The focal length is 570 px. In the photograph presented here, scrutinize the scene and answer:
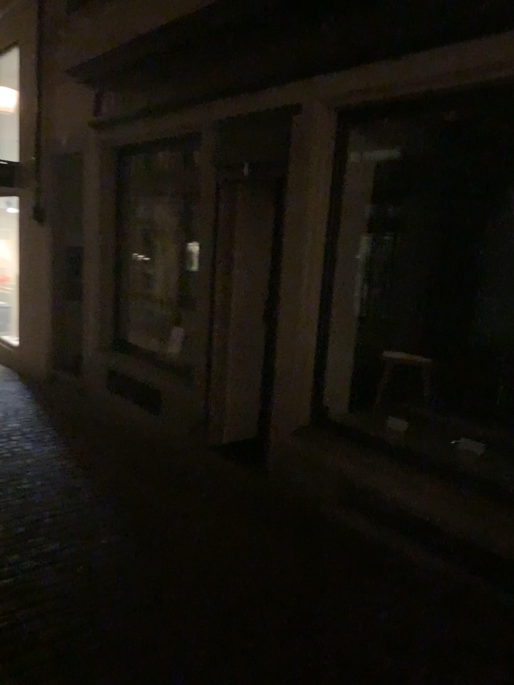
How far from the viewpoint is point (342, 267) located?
3779 mm

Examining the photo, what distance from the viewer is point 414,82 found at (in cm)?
290

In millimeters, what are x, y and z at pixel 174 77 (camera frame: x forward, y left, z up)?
(4598, 660, 2074)

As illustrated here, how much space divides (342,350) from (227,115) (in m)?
1.82

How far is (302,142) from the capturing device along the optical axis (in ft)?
11.6

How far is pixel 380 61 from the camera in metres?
3.04

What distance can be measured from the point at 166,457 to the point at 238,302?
4.44ft

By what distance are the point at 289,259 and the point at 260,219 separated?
1.01 metres

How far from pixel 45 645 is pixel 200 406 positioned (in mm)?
2456

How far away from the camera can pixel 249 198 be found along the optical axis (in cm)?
447

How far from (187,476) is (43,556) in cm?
128

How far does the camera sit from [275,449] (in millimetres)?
3857

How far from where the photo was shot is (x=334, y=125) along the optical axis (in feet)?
11.5

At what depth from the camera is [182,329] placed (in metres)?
4.77

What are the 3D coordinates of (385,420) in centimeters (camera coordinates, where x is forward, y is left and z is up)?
(391, -89, -58)

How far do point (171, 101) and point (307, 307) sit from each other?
227 cm

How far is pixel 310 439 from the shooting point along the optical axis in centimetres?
364

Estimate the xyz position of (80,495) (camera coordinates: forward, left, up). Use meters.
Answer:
(3.73, 1.15, -1.05)
